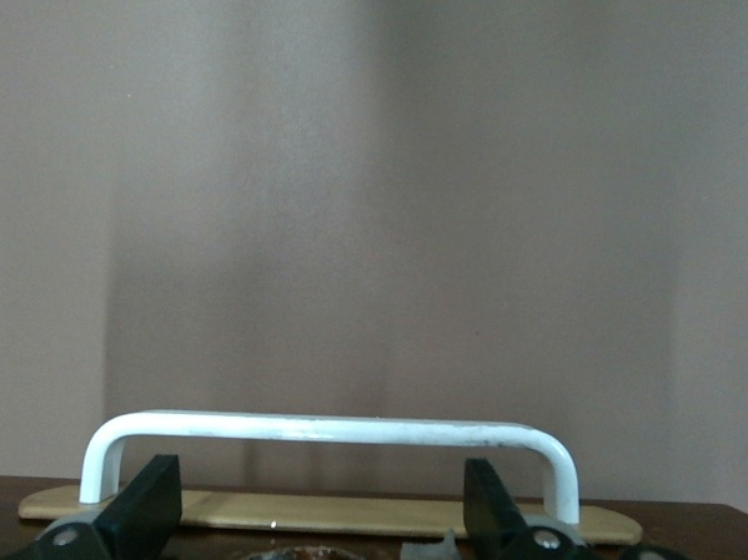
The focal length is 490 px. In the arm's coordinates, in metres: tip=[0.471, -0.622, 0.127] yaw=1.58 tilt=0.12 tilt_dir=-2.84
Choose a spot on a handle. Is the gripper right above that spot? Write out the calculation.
Handle: at (324, 429)
Where the gripper would land: (344, 408)
Error right in the image ≈ 0.000 m
Error up in the image ≈ 0.017 m (measured in the arm's xy plane; from this camera angle, the point appears below the landing spot)
Image right, in the arm's axes = (cos(yaw), sin(yaw)) = (cos(1.58), sin(1.58)) = (-0.009, 1.000)
Image up, in the arm's axes = (-sin(yaw), cos(yaw)) = (-1.000, -0.009)
Move = error right * image right + error up * image up = 0.000 * (-0.009, 1.000) + 0.017 * (-1.000, -0.009) = (-0.017, 0.000) m
Goal = tip + move = (0.471, -0.622) + (-0.017, 0.000) = (0.454, -0.622) m
Distance to move = sqrt((-0.017)^2 + 0.000^2) = 0.017 m
Lined up (within 0.02 m)? 0.017 < 0.02, so yes
